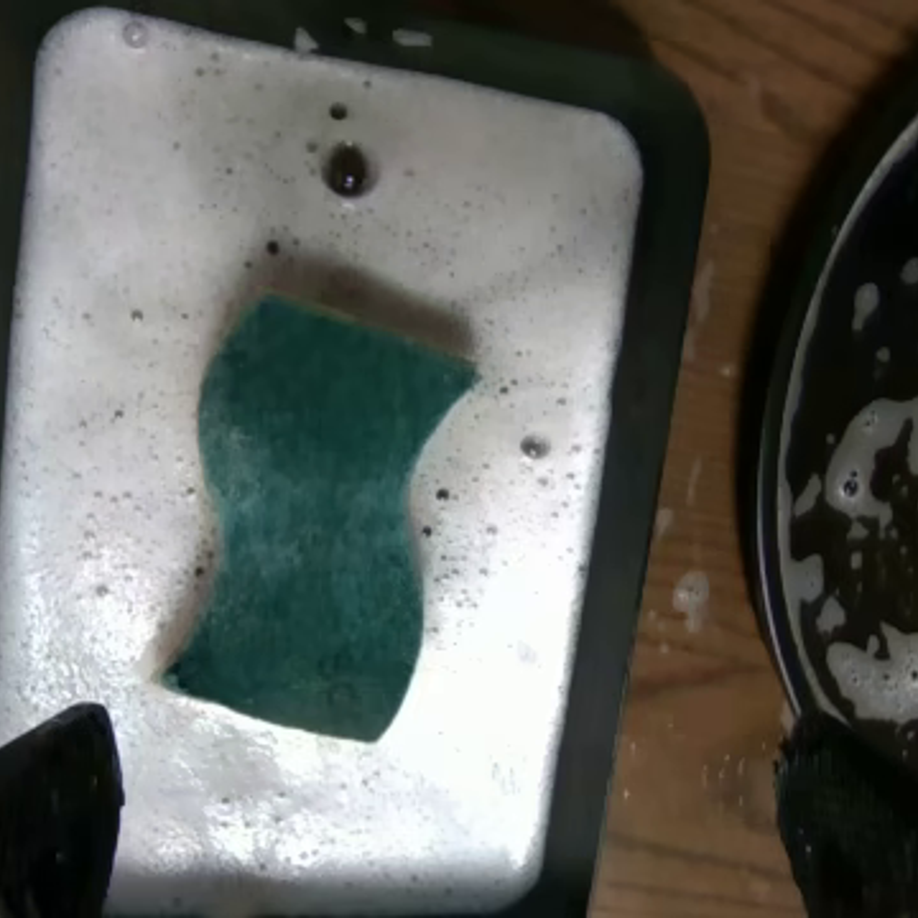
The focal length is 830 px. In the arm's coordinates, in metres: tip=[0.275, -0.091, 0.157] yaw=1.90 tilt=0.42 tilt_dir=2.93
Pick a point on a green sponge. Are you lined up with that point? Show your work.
Green sponge: pixel (325, 511)
Where the gripper would land: (334, 532)
Gap right in the image: about -0.003 m
Gap up in the image: about 0.006 m
Image right, in the arm's axes = (cos(yaw), sin(yaw)) = (cos(1.90), sin(1.90)) = (-0.323, 0.946)
Image up, in the arm's axes = (-sin(yaw), cos(yaw)) = (-0.946, -0.323)
Move = gap right * image right + gap up * image up = -0.003 * (-0.323, 0.946) + 0.006 * (-0.946, -0.323) = (-0.005, -0.005) m
Goal = tip + move = (0.275, -0.091) + (-0.005, -0.005) = (0.270, -0.096) m
Length of the move = sqrt((-0.005)^2 + (-0.005)^2) = 0.007 m
Lined up (within 0.02 m)? 0.007 < 0.02, so yes
